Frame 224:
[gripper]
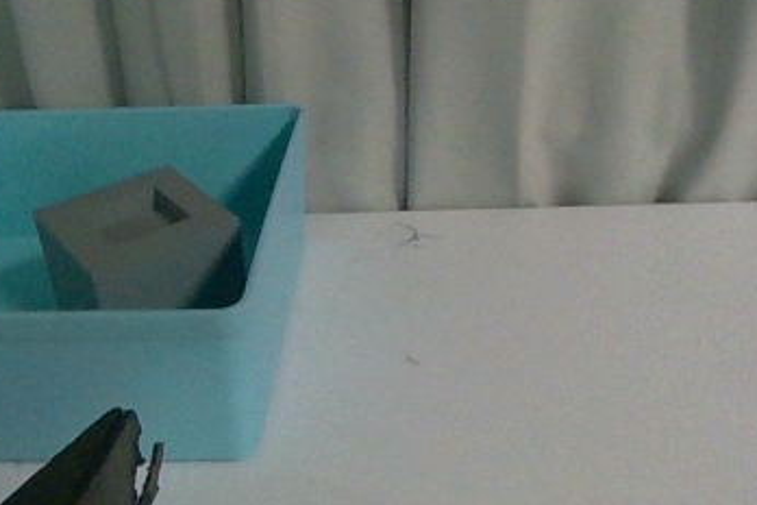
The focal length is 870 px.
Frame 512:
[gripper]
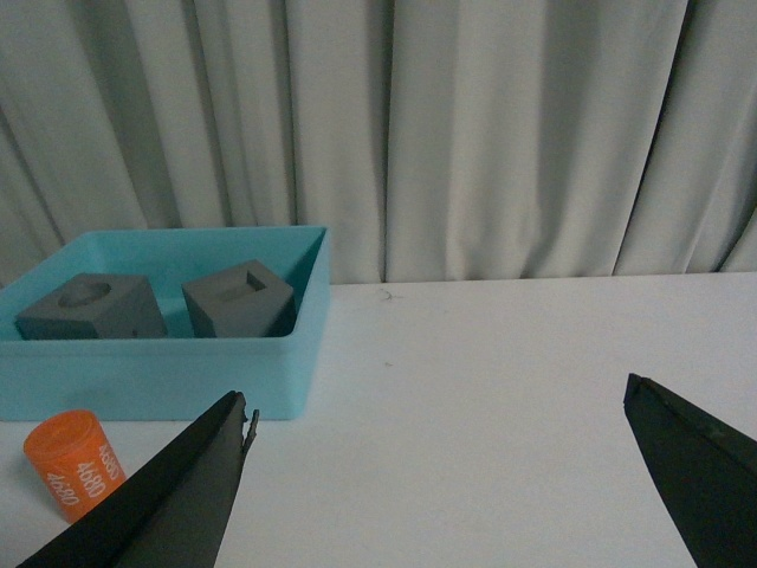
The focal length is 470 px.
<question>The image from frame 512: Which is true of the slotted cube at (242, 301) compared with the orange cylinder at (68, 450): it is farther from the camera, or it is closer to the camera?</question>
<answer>Farther.</answer>
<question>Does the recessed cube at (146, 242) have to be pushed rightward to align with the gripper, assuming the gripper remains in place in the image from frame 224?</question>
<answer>Yes.</answer>
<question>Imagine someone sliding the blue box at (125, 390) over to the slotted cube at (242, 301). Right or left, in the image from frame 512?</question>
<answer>Right.</answer>
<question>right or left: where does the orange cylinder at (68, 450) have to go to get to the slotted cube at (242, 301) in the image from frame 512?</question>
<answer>Right.</answer>
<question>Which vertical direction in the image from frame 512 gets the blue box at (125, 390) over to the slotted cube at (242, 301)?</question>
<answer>Up.</answer>
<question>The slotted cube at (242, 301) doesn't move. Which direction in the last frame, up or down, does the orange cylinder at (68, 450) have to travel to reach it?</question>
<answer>Up.</answer>
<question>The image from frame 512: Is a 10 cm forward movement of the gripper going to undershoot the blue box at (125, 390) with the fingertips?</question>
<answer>Yes.</answer>
